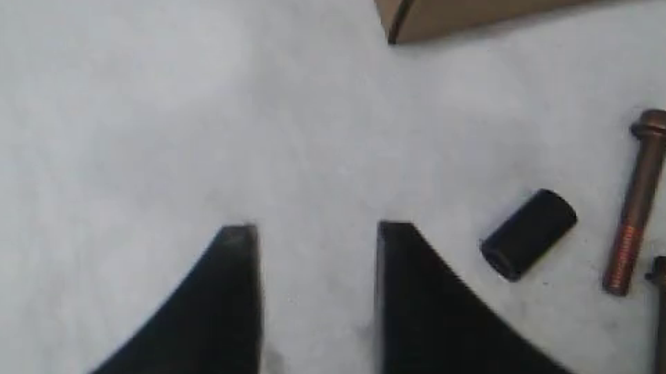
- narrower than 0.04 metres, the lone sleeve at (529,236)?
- yes
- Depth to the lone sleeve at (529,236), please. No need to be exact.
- approximately 25 centimetres
